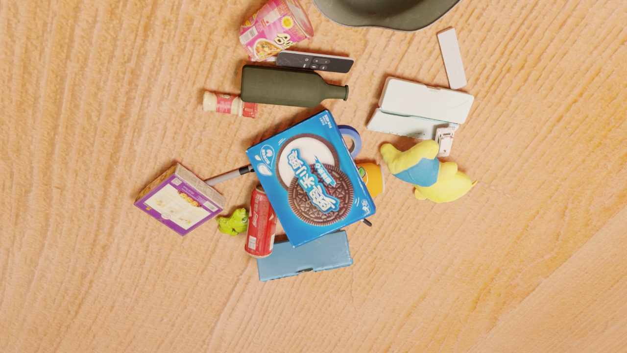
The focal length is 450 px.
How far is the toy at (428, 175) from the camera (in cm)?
100.5
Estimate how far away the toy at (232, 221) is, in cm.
108.6
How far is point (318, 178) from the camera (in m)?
0.920
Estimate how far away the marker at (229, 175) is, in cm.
101.1
